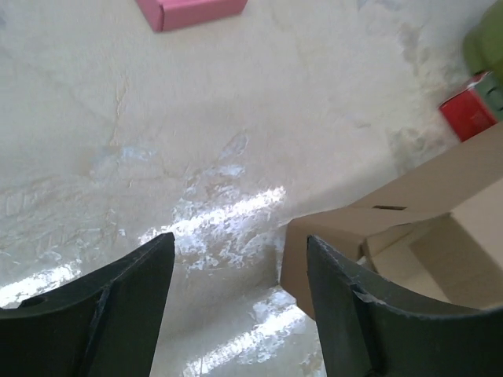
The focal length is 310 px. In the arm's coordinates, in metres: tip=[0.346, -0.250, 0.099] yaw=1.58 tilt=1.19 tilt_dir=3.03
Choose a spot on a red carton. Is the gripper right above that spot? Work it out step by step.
Red carton: pixel (474, 110)
Going straight down, the gripper lands at: (212, 258)
Offset right in the picture ~ 0.260 m
Offset up in the picture ~ 0.157 m
Picture right, in the arm's axes = (cos(yaw), sin(yaw)) = (cos(1.58), sin(1.58)) = (-0.009, 1.000)
Picture up, in the arm's axes = (-sin(yaw), cos(yaw)) = (-1.000, -0.009)
Move = offset right * picture right + offset up * picture up = 0.260 * (-0.009, 1.000) + 0.157 * (-1.000, -0.009) = (-0.159, 0.259) m
New position = tip + move = (0.346, -0.250) + (-0.159, 0.259) = (0.187, 0.009) m
Distance to move = sqrt((-0.159)**2 + 0.259**2) = 0.304 m
Lined up (within 0.02 m)? 0.304 >= 0.02, so no
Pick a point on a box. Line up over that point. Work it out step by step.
Box: pixel (427, 231)
Going straight down, the gripper lands at: (212, 258)
Offset right in the picture ~ 0.111 m
Offset up in the picture ~ 0.010 m
Picture right, in the arm's axes = (cos(yaw), sin(yaw)) = (cos(1.58), sin(1.58)) = (-0.009, 1.000)
Picture up, in the arm's axes = (-sin(yaw), cos(yaw)) = (-1.000, -0.009)
Move = offset right * picture right + offset up * picture up = 0.111 * (-0.009, 1.000) + 0.010 * (-1.000, -0.009) = (-0.011, 0.111) m
New position = tip + move = (0.346, -0.250) + (-0.011, 0.111) = (0.335, -0.139) m
Distance to move = sqrt((-0.011)**2 + 0.111**2) = 0.112 m
Lined up before moving (within 0.02 m)? 0.112 >= 0.02, so no
